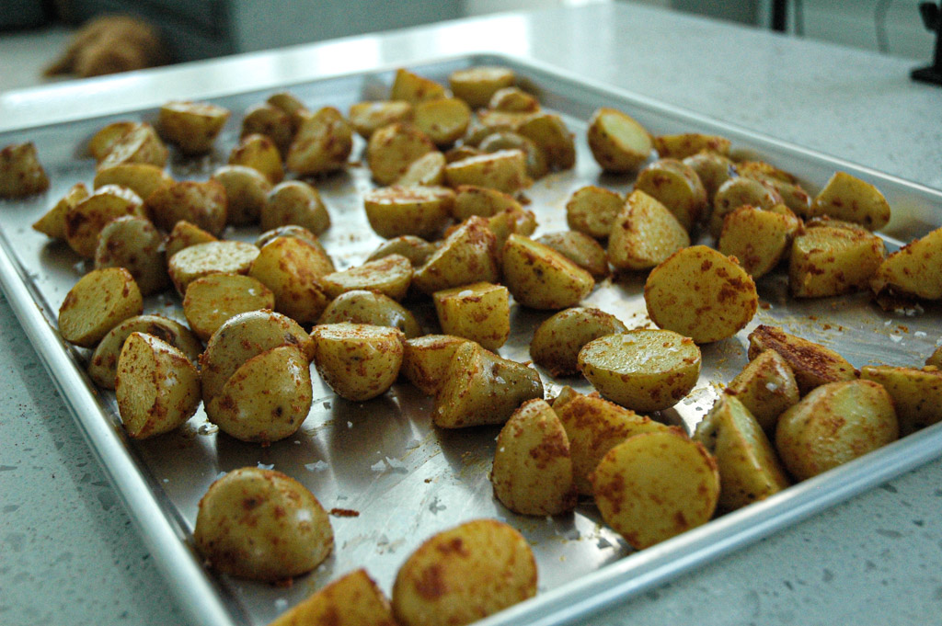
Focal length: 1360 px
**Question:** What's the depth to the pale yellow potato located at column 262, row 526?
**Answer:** Approx. 411 mm

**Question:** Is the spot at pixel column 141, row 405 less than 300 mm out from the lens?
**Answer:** No

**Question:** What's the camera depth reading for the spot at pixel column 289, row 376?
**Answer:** Approx. 441 mm

